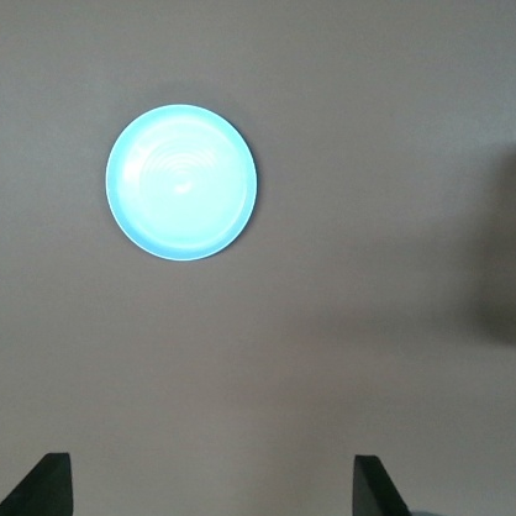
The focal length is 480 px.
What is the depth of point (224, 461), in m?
0.68
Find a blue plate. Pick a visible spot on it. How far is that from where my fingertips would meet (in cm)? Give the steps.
Where the fingertips would meet: at (212, 482), depth ≈ 16.4 cm
Blue plate: at (182, 175), depth ≈ 58.5 cm
Ahead = object depth − fingertip depth = 58.5 − 16.4 = 42.1 cm
Right of the fingertips ≈ -6.3 cm
Down from the fingertips ≈ -21.6 cm
Straight-line distance = √(ahead² + right² + down²) = √(42.1² + (-6.3)² + (-21.6)²) = 47.7 cm
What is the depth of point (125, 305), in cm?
63.5
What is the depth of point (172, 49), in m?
0.56
